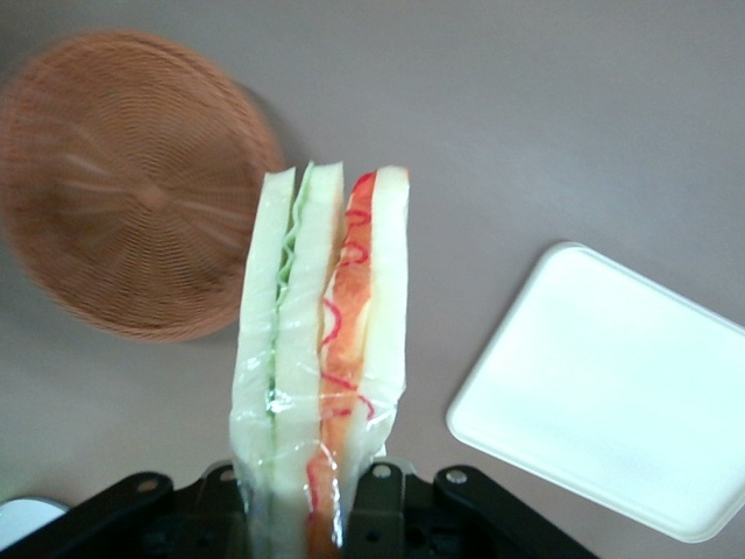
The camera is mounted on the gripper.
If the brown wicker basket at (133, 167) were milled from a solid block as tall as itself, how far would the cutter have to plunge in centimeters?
4.1
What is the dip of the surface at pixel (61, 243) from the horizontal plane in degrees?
56
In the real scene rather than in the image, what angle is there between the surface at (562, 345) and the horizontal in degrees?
3
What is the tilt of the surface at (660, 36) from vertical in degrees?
90
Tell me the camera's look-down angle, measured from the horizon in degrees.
75
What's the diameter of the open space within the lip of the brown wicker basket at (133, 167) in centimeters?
27.3
